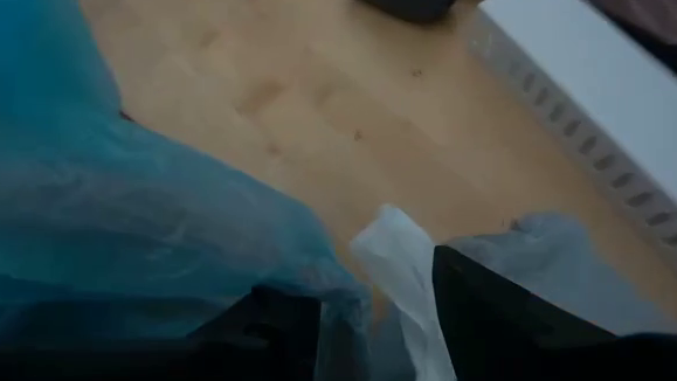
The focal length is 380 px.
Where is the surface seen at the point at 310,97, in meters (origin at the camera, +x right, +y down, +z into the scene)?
(-0.024, -0.079, 0.325)

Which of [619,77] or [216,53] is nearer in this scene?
[619,77]

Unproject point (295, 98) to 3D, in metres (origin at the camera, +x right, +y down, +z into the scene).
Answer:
(-0.037, -0.079, 0.329)

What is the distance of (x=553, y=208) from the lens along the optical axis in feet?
0.844

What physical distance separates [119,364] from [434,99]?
295mm

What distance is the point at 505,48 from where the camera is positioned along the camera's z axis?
26.0cm

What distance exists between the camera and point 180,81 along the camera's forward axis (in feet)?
1.204

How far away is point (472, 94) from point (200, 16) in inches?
10.93

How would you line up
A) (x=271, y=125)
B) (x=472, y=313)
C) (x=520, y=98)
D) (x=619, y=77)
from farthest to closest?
(x=271, y=125) > (x=520, y=98) > (x=619, y=77) > (x=472, y=313)

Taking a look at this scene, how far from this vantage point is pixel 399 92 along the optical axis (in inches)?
12.14

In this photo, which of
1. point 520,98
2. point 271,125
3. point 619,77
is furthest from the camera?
point 271,125

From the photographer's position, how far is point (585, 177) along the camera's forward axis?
10.12 inches

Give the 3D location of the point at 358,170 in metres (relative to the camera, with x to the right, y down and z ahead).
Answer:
(0.015, -0.016, 0.297)

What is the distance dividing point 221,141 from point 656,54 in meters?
0.332

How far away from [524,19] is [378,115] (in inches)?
4.69

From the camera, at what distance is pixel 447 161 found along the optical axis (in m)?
0.283

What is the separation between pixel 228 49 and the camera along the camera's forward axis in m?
0.361

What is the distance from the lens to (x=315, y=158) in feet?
1.011

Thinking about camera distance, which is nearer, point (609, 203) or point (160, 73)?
point (609, 203)

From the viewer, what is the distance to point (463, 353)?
0.082 meters

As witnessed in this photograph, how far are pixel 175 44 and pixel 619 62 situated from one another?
37.4cm

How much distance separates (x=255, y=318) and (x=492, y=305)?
4.3 centimetres

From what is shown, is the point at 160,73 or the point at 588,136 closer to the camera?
the point at 588,136
